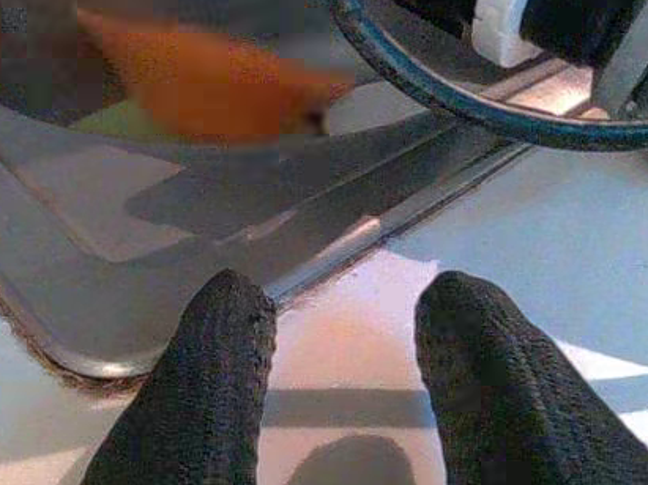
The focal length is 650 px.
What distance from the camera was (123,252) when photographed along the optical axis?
14.2 centimetres

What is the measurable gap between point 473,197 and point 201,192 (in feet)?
0.242

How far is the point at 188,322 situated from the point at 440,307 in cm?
3.6

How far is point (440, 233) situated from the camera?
0.165 meters

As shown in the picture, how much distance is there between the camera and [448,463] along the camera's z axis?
0.085 m

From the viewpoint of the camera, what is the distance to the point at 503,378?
73mm

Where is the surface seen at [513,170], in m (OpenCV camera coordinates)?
(0.054, -0.020, 0.189)

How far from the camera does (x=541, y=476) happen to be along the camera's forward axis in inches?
2.49

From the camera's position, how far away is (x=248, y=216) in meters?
0.156

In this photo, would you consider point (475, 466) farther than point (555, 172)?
No

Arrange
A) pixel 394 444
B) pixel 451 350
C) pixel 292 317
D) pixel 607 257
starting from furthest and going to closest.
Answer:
pixel 607 257 > pixel 292 317 > pixel 394 444 > pixel 451 350

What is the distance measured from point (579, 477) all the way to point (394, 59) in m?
0.072

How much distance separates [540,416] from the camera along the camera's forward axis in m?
0.067

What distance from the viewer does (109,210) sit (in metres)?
0.154

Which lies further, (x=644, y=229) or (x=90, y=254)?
(x=644, y=229)

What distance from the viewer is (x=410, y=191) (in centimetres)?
16.9

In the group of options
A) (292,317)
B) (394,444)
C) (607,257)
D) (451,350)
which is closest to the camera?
(451,350)

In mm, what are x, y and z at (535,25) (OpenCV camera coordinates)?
(47, -48, 147)

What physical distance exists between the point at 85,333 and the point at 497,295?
7.8cm

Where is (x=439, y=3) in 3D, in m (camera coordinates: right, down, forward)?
(0.028, -0.059, 0.162)

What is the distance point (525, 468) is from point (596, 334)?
0.090m

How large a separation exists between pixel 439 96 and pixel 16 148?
12.3 cm
